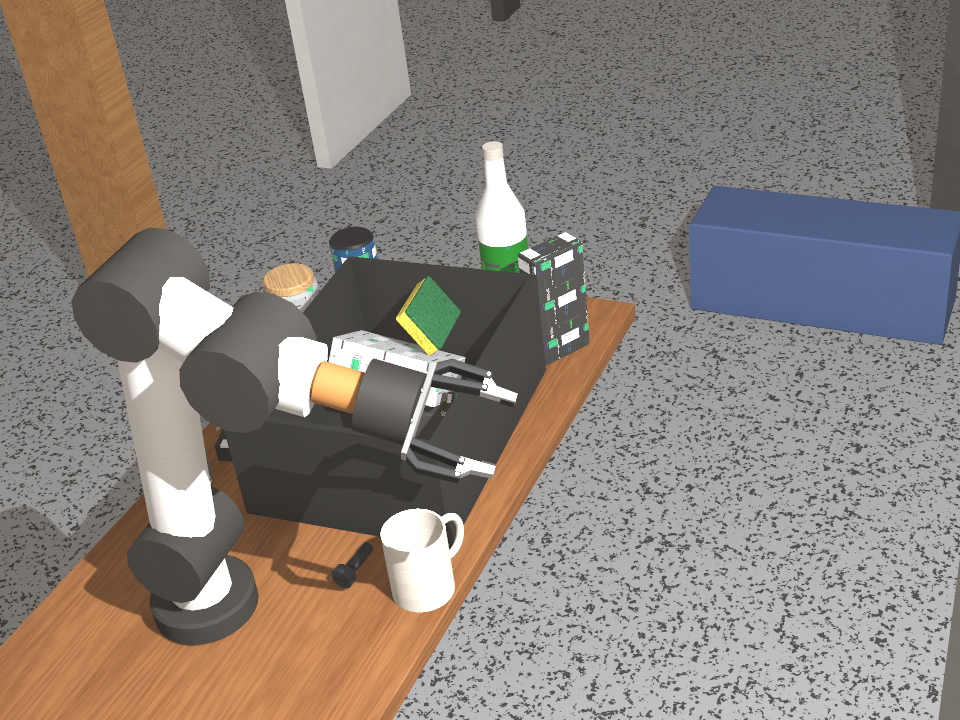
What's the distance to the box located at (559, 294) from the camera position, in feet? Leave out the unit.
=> 6
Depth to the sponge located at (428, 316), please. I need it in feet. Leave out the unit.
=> 6
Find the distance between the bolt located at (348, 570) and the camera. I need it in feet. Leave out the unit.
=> 5
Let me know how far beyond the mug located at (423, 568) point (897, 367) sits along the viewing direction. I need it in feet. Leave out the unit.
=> 5
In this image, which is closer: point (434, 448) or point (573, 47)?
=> point (434, 448)
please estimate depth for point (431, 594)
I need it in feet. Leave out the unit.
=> 5
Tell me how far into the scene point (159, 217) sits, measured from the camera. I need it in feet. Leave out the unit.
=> 11
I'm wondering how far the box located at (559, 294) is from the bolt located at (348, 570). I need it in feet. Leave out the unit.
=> 2
